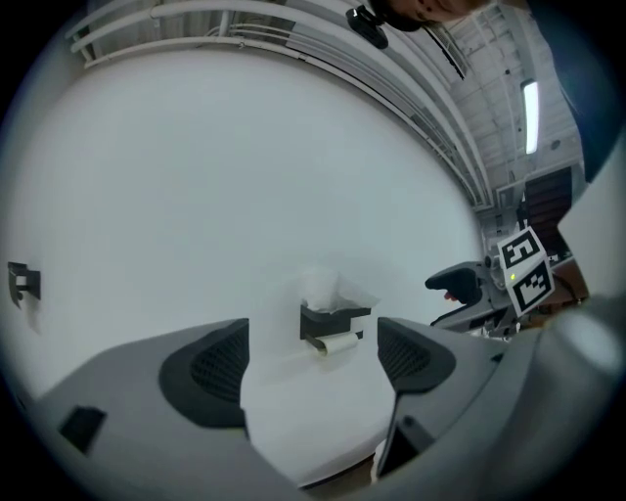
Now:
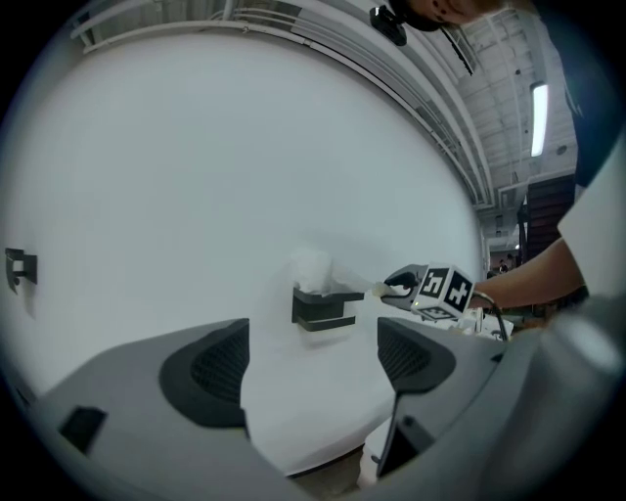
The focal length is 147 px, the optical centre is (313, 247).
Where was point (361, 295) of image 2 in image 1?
[368, 310]
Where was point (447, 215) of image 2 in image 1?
[447, 221]
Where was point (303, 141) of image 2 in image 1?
[304, 158]
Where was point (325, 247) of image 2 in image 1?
[330, 263]
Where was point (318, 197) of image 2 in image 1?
[321, 213]
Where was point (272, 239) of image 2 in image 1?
[278, 258]
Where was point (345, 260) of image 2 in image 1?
[350, 275]
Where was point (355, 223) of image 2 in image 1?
[358, 237]
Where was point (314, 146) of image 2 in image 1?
[315, 162]
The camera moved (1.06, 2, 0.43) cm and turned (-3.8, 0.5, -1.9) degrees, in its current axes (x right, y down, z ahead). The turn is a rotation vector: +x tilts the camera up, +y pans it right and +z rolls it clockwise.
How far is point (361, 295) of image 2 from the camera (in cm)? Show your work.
Match in image 1: (368, 310)
Lens distortion: small
Without the rotation = (368, 310) rotated by (3.8, -0.5, 1.9) degrees = (363, 300)
Shift in y = 300 - 295 = 5 px, too small to triangulate
Depth ~ 35.4 cm
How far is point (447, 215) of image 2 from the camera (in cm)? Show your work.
Match in image 1: (447, 221)
Lens distortion: too large to triangulate
Depth ~ 97.5 cm
